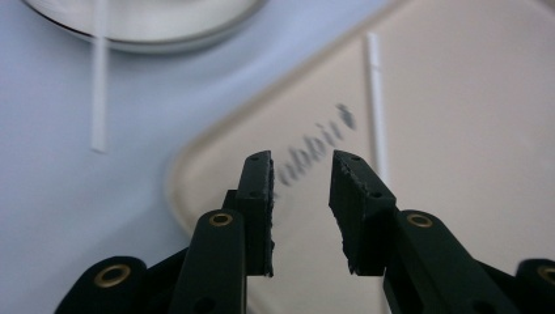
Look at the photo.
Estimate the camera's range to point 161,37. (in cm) 19.7 cm
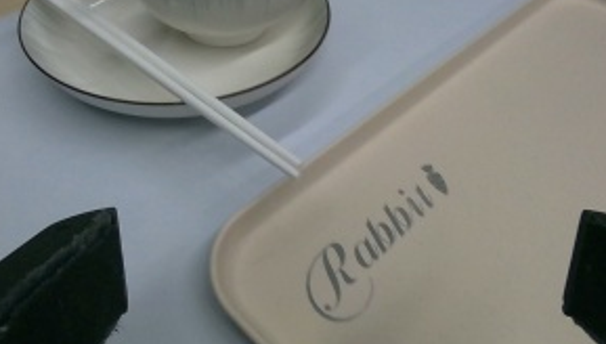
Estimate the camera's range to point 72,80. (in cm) 25.9 cm
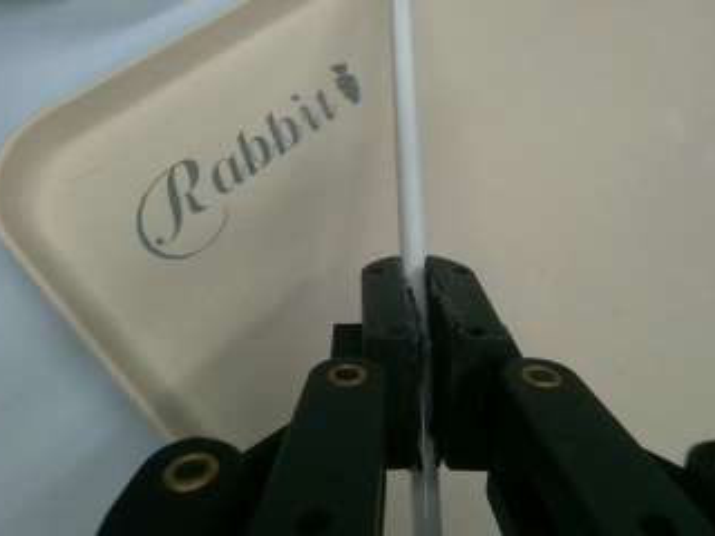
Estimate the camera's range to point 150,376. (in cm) 14.6 cm
